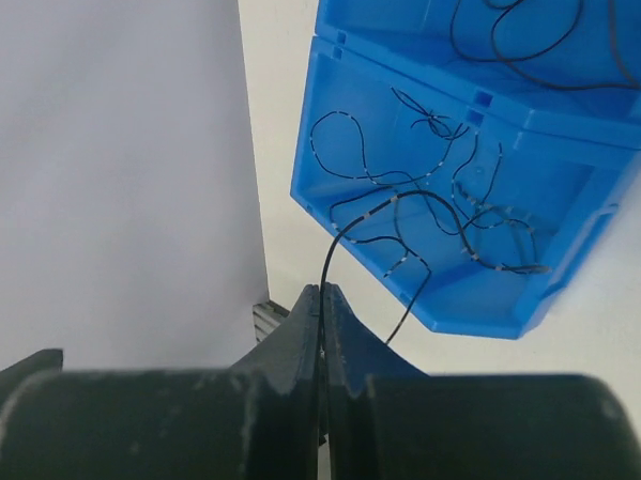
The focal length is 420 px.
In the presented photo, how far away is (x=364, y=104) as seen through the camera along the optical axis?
38.9 centimetres

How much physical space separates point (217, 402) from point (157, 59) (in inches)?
29.75

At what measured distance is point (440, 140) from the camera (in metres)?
0.385

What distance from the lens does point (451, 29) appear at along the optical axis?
1.154 feet

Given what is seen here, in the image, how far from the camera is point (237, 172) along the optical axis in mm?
785

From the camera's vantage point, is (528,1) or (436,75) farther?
(528,1)

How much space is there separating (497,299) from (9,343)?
0.678 metres

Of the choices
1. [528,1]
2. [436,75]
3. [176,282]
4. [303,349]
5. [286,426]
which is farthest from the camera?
[176,282]

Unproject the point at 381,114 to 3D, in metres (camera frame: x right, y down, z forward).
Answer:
(0.060, -0.123, 0.408)

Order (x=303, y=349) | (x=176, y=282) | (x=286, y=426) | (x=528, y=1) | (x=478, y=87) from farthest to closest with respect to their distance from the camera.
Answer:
(x=176, y=282) > (x=528, y=1) > (x=478, y=87) > (x=303, y=349) > (x=286, y=426)

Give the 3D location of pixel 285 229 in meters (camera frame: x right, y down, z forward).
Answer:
(-0.057, -0.017, 0.681)

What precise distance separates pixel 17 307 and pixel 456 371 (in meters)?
0.620

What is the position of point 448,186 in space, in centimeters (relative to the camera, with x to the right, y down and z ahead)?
(12.0, -5.0, 38.7)

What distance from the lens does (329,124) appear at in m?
0.382

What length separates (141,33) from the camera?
65.6cm

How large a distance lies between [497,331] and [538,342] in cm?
7.9

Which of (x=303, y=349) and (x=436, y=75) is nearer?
(x=303, y=349)

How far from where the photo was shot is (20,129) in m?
0.588

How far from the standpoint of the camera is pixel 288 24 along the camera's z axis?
55.9 centimetres

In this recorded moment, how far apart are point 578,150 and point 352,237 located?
7.36 inches

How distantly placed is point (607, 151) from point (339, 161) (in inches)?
9.37

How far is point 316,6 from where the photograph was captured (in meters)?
0.502

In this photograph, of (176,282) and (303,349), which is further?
(176,282)
